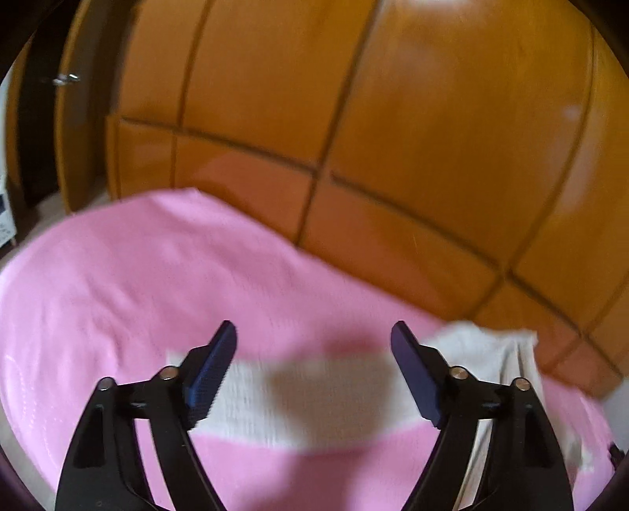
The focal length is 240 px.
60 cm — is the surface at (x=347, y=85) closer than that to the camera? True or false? true
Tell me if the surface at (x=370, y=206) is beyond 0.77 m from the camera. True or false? false
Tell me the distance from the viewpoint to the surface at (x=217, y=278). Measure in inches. ~12.4 in
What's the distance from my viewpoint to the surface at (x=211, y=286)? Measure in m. ~0.303 m
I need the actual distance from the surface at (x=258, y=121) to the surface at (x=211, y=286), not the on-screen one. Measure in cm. ~27.1 cm
